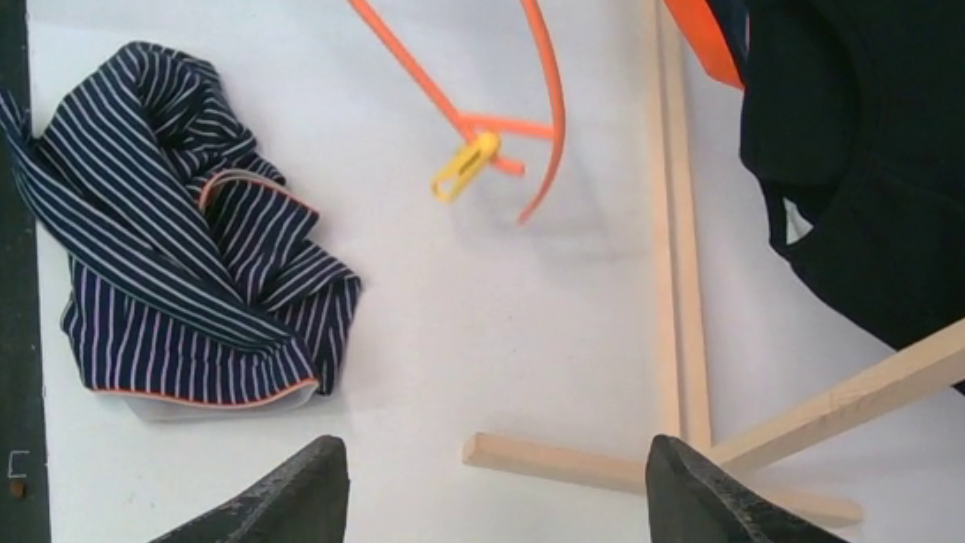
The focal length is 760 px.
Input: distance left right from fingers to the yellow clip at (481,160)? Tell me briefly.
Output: 1.4 centimeters left to line up with the yellow clip at (481,160).
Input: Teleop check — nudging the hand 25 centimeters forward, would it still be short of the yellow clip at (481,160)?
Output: yes
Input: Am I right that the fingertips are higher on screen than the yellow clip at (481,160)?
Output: No.
